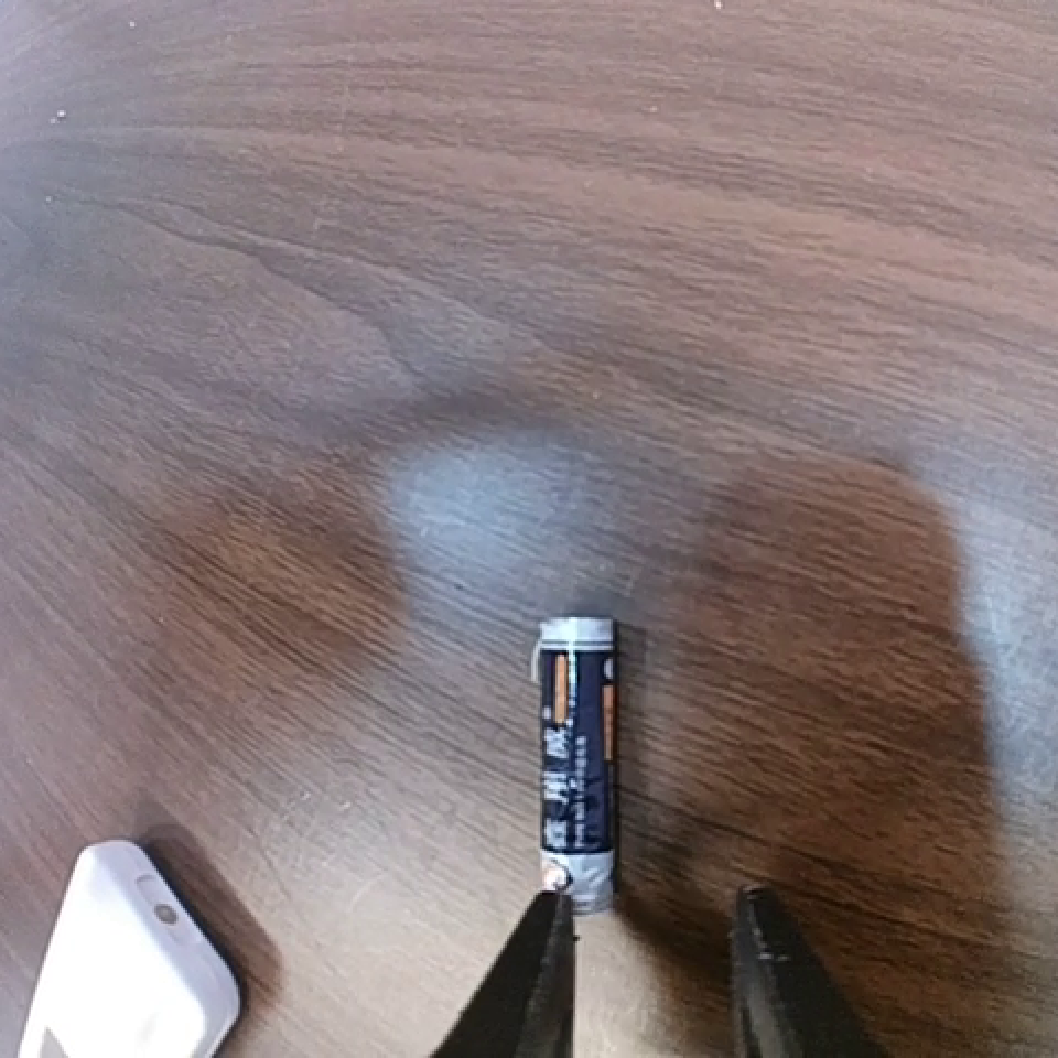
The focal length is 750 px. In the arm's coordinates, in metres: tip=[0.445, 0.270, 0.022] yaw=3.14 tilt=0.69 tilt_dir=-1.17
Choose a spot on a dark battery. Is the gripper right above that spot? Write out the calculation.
Dark battery: pixel (578, 763)
Going straight down, the gripper lands at: (667, 911)
Offset right in the image ~ -0.009 m
Offset up in the image ~ 0.023 m
Image right, in the arm's axes = (cos(yaw), sin(yaw)) = (cos(3.14), sin(3.14)) = (-1.000, 0.002)
Image up, in the arm's axes = (-sin(yaw), cos(yaw)) = (-0.002, -1.000)
Move = offset right * image right + offset up * image up = -0.009 * (-1.000, 0.002) + 0.023 * (-0.002, -1.000) = (0.009, -0.023) m
Goal = tip + move = (0.445, 0.270) + (0.009, -0.023) = (0.454, 0.247) m
Distance to move = sqrt(0.009**2 + (-0.023)**2) = 0.025 m
Lined up (within 0.02 m)? 0.025 >= 0.02, so no
